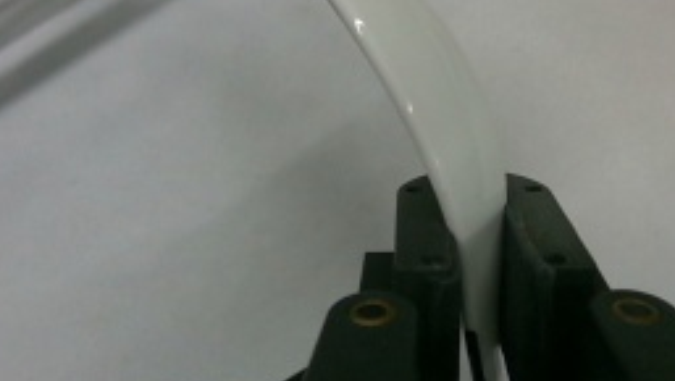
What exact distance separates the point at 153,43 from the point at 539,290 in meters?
0.117

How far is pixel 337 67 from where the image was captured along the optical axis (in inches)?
5.68

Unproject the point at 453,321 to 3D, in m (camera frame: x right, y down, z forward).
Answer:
(0.016, 0.018, 0.076)

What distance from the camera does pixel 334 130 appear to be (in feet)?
0.464

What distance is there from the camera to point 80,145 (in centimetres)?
14.6

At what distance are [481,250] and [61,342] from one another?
10.1 centimetres

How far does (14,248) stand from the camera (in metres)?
0.143

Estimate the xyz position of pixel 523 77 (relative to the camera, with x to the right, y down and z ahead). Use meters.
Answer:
(0.047, -0.029, 0.139)

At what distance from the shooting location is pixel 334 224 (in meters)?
0.137

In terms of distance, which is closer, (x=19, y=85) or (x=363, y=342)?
(x=363, y=342)

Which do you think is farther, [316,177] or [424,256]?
[316,177]

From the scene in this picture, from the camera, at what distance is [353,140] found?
5.53 inches

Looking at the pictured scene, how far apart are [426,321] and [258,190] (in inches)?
2.93

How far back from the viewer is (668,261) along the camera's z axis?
0.418 feet

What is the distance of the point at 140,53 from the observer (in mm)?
149

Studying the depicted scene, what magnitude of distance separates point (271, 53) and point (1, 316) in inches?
3.39

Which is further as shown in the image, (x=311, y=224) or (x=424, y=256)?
(x=311, y=224)

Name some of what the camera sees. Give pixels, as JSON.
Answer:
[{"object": "white spoon", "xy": [418, 64]}]
